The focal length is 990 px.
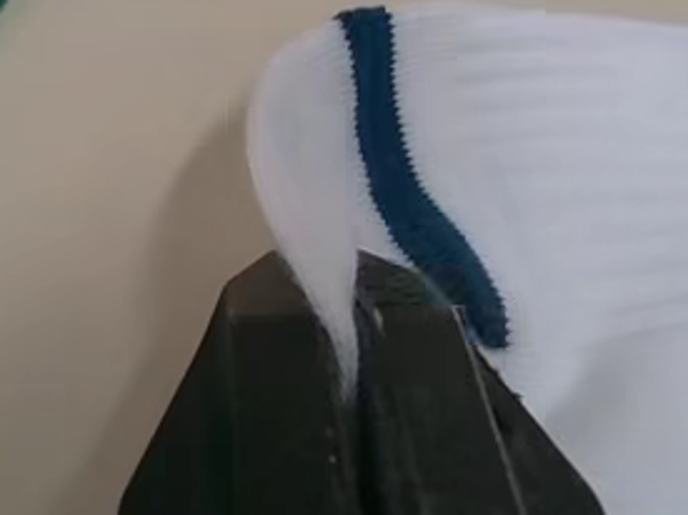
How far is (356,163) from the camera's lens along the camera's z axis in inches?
4.21

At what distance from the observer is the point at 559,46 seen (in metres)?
0.123

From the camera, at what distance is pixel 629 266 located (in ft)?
0.388

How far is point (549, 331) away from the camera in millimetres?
113

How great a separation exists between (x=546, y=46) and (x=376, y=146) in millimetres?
28

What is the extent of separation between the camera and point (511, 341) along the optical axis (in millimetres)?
110

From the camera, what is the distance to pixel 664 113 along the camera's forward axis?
125mm

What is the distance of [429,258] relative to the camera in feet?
0.353

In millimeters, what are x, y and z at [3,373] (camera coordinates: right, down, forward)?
(-35, 12, 99)

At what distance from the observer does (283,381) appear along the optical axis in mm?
70

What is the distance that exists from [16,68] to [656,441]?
85 millimetres

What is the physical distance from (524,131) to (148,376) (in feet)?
0.169

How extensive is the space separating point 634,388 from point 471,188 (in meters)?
0.028

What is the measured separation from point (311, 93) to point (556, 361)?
0.129ft

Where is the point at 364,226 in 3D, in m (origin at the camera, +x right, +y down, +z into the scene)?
(0.002, -0.003, 0.104)

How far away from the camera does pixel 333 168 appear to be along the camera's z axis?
0.347 feet

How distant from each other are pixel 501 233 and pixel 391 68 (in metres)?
0.022

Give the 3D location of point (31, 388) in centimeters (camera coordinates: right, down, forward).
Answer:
(-3.2, 1.3, 9.9)
